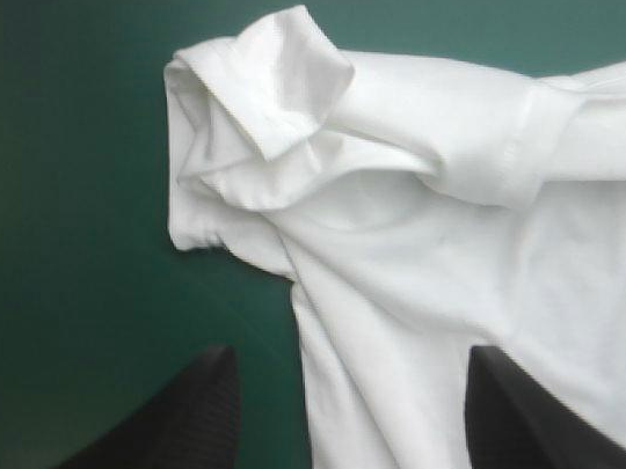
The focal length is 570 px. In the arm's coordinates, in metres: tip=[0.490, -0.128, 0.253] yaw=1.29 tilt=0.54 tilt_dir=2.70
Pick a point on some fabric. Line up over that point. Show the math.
Fabric: at (444, 206)
Going straight down, the gripper lands at: (324, 357)
Gap right in the image ≈ 0.064 m
Gap up in the image ≈ 0.075 m
Image right, in the arm's axes = (cos(yaw), sin(yaw)) = (cos(1.29), sin(1.29)) = (0.277, 0.961)
Image up, in the arm's axes = (-sin(yaw), cos(yaw)) = (-0.961, 0.277)
Move = gap right × image right + gap up × image up = 0.064 × (0.277, 0.961) + 0.075 × (-0.961, 0.277) = (-0.054, 0.082) m
New position = tip + move = (0.490, -0.128) + (-0.054, 0.082) = (0.436, -0.046) m
Distance to move = √((-0.054)² + 0.082²) = 0.098 m
Lined up already (within 0.02 m)? 0.098 ≥ 0.02, so no
